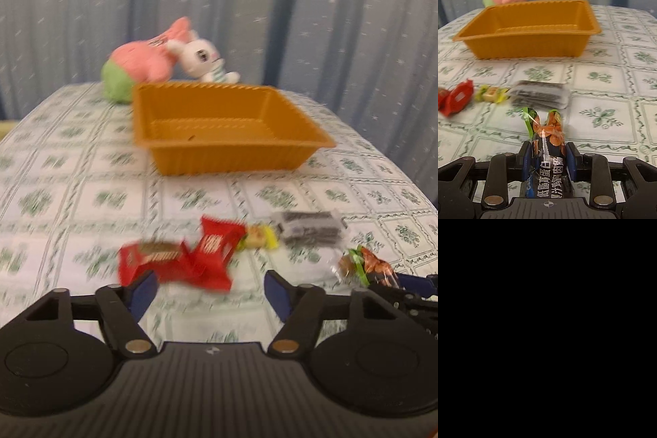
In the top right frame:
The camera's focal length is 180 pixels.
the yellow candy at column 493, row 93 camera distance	26 centimetres
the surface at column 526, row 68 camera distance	32 centimetres
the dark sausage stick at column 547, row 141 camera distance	14 centimetres
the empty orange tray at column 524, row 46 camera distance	32 centimetres
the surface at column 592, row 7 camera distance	63 centimetres
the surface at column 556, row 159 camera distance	12 centimetres
